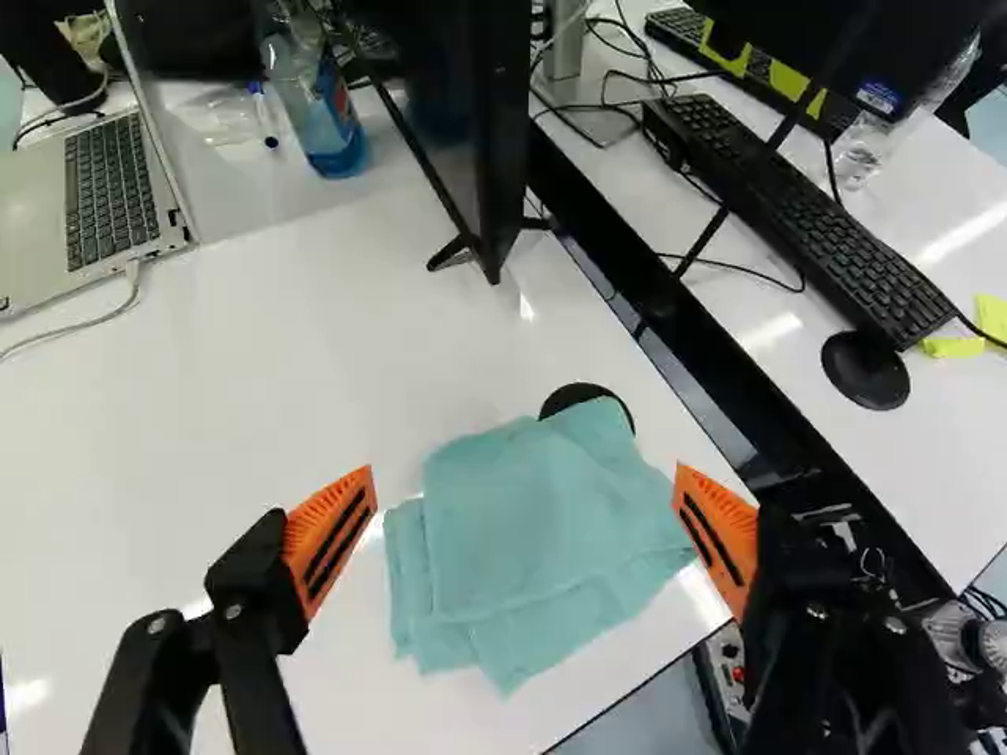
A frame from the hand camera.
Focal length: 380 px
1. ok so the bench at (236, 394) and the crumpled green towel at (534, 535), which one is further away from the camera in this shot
the bench
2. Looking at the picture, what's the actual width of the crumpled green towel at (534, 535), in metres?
0.234 metres
